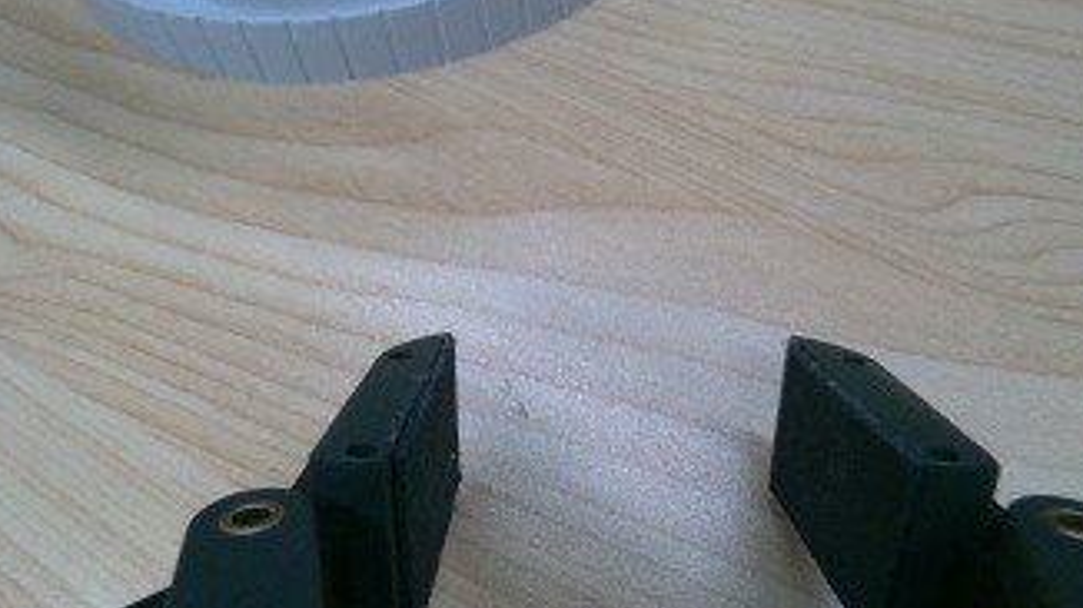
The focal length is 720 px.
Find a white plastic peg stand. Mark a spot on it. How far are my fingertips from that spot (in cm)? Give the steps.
Where the fingertips would meet: at (616, 424), depth ≈ 11.2 cm
White plastic peg stand: at (274, 28), depth ≈ 15.0 cm
Ahead = object depth - fingertip depth = 15.0 - 11.2 = 3.8 cm
Right of the fingertips ≈ -6.8 cm
Down from the fingertips ≈ -8.0 cm
Distance = √(ahead² + right² + down²) = √(3.8² + (-6.8)² + (-8.0)²) = 11.2 cm
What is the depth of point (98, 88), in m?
0.16
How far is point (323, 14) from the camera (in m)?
0.15
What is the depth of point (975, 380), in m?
0.12
